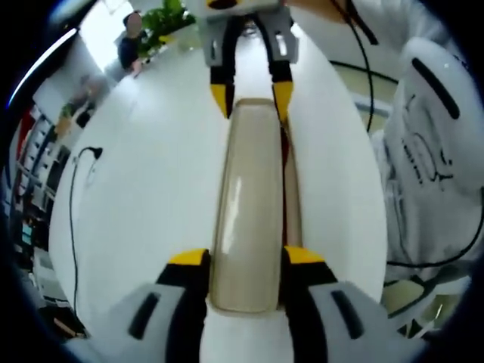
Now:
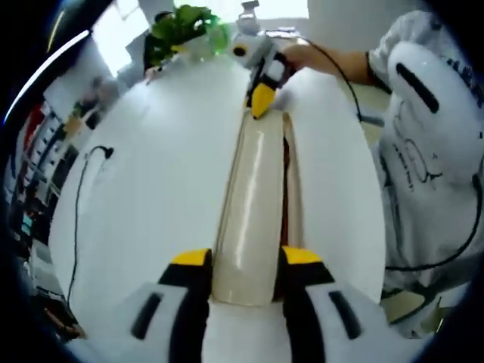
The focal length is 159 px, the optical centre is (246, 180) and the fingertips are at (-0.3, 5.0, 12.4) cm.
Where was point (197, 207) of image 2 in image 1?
[187, 208]
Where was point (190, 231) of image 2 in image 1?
[183, 233]
